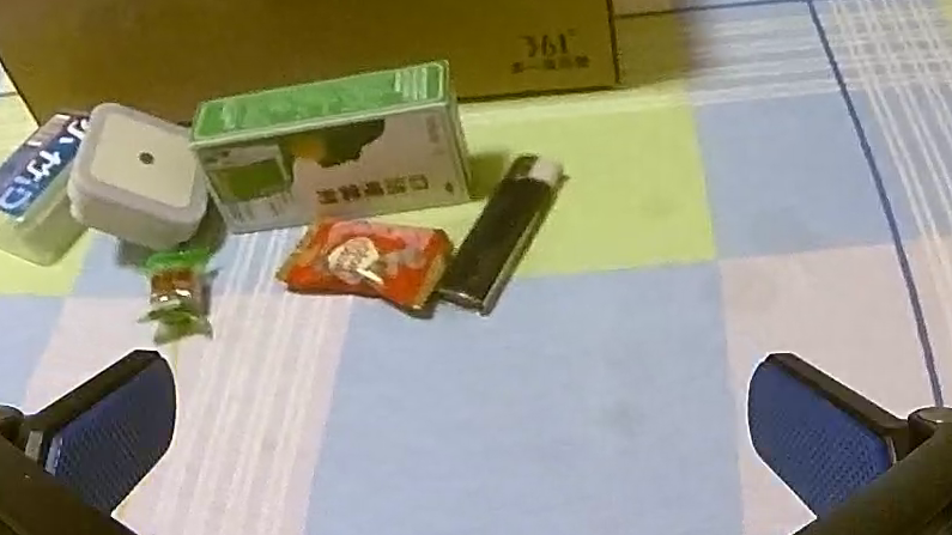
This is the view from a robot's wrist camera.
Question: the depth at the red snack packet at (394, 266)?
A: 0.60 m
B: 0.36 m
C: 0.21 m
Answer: B

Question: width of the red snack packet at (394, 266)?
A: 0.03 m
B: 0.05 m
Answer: A

